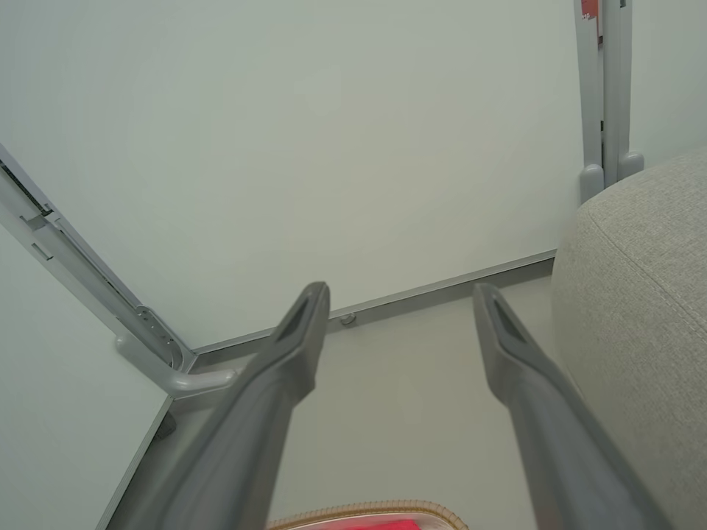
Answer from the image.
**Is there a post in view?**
yep

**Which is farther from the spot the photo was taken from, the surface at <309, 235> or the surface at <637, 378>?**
surface at <309, 235>

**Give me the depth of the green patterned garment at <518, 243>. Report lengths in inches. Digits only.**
can't see any green patterned garment

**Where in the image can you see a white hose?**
white hose not visible

